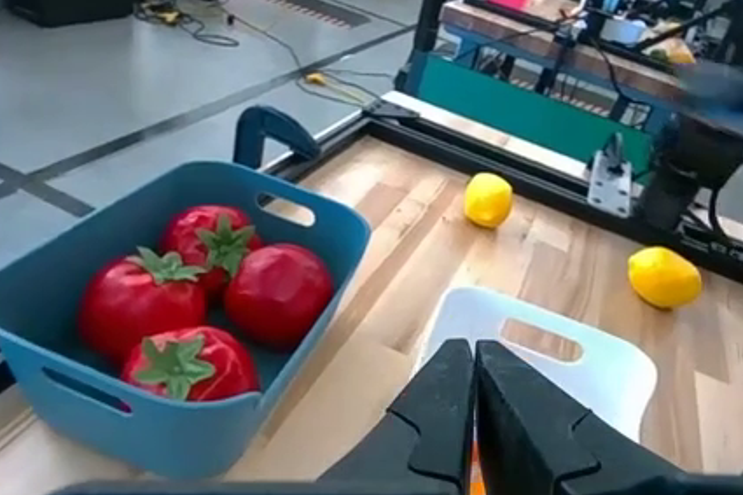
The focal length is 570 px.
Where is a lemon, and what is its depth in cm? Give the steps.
Pixel: (488, 195)
Endpoints: (480, 225), (496, 175)
Span in the image = sqrt((496 - 480)**2 + (225 - 175)**2) = 52 px
Actual span ~ 5.4 cm
Depth = focal length * actual span / span in the image = 570 * 5.4 / 52 = 59.2 cm
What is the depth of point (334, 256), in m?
0.407
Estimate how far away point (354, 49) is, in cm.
404.8
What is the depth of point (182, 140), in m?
2.455
